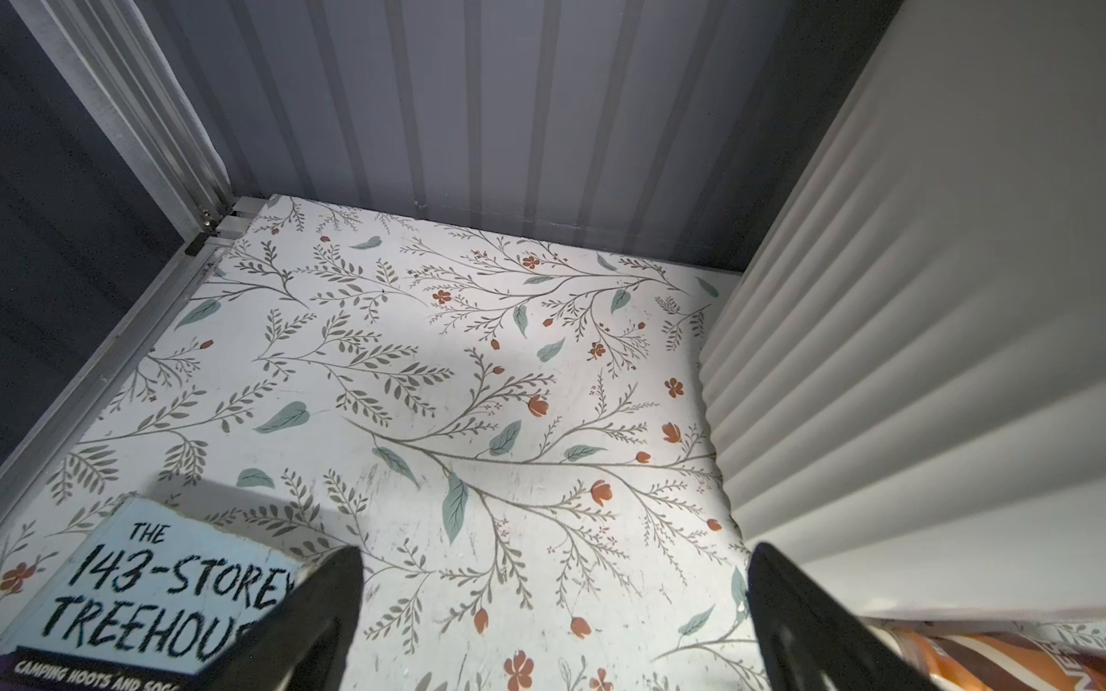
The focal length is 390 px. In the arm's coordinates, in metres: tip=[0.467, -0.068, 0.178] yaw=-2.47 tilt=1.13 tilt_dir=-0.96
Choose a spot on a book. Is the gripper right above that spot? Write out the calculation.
Book: pixel (150, 580)
Going straight down, the gripper lands at: (511, 628)
Gap right in the image: about -0.178 m
Gap up in the image: about 0.015 m
Image right, in the arm's axes = (cos(yaw), sin(yaw)) = (cos(-2.47), sin(-2.47)) = (-0.783, -0.622)
Image up, in the arm's axes = (-sin(yaw), cos(yaw)) = (0.622, -0.783)
Move = gap right * image right + gap up * image up = -0.178 * (-0.783, -0.622) + 0.015 * (0.622, -0.783) = (0.149, 0.099) m
Goal = tip + move = (0.467, -0.068) + (0.149, 0.099) = (0.616, 0.031) m
Distance to move = sqrt(0.149^2 + 0.099^2) = 0.179 m
Lined up (within 0.02 m)? 0.179 >= 0.02, so no
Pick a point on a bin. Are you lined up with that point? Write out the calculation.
Bin: pixel (897, 359)
Going straight down, the gripper lands at: (511, 628)
Gap right in the image: about 0.128 m
Gap up in the image: about 0.066 m
Image right, in the arm's axes = (cos(yaw), sin(yaw)) = (cos(-2.47), sin(-2.47)) = (-0.783, -0.622)
Image up, in the arm's axes = (-sin(yaw), cos(yaw)) = (0.622, -0.783)
Move = gap right * image right + gap up * image up = 0.128 * (-0.783, -0.622) + 0.066 * (0.622, -0.783) = (-0.059, -0.131) m
Goal = tip + move = (0.467, -0.068) + (-0.059, -0.131) = (0.408, -0.199) m
Distance to move = sqrt((-0.059)^2 + (-0.131)^2) = 0.144 m
Lined up (within 0.02 m)? 0.144 >= 0.02, so no
